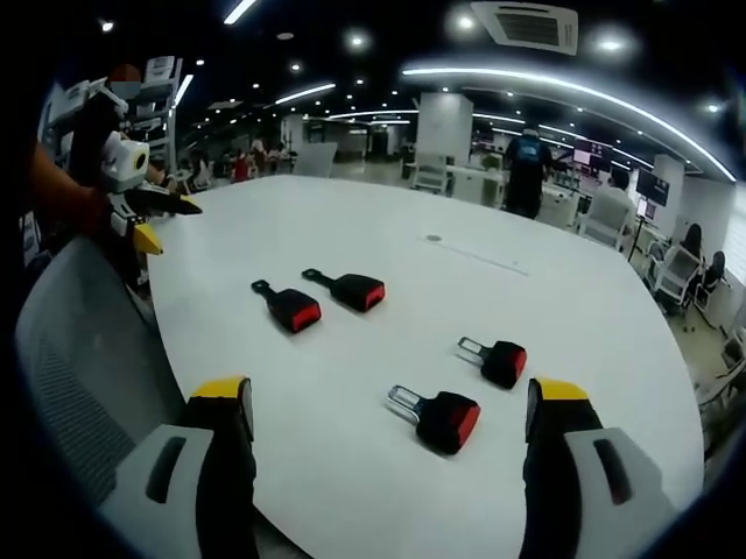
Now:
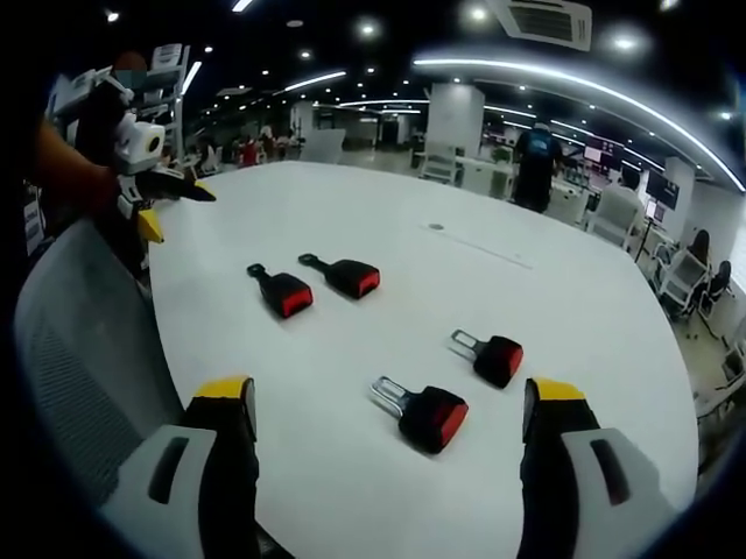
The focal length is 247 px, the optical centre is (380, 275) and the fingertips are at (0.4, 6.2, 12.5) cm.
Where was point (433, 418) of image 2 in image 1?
[448, 421]
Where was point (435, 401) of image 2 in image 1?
[449, 405]
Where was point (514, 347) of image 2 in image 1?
[518, 350]
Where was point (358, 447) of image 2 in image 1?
[378, 453]
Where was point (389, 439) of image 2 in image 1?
[407, 443]
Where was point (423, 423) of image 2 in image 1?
[439, 426]
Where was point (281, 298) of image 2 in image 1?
[290, 314]
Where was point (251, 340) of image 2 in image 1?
[261, 356]
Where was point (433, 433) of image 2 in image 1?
[449, 435]
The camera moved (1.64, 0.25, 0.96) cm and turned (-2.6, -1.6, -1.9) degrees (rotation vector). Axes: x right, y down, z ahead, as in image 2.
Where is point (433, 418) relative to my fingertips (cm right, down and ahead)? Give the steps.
Same point in image 1: (448, 421)
Lens distortion: too large to triangulate
Depth by eye ≈ 17.0 cm
Right of the camera ≈ 4.2 cm
Down from the camera ≈ 11.5 cm
From the fingertips = (right, down, depth) - fingertips = (4.2, 11.5, 17.0) - (0.4, 6.2, 12.5) = (3.8, 5.3, 4.5) cm
Would the fingertips close on that exact spot? no
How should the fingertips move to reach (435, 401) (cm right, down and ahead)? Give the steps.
Same point in image 1: (449, 405)
Lens distortion: too large to triangulate
Depth by eye ≈ 18.4 cm
Right of the camera ≈ 4.6 cm
Down from the camera ≈ 10.6 cm
From the fingertips = (right, down, depth) - fingertips = (4.6, 10.6, 18.4) - (0.4, 6.2, 12.5) = (4.2, 4.4, 5.9) cm
Would the fingertips close on that exact spot? no
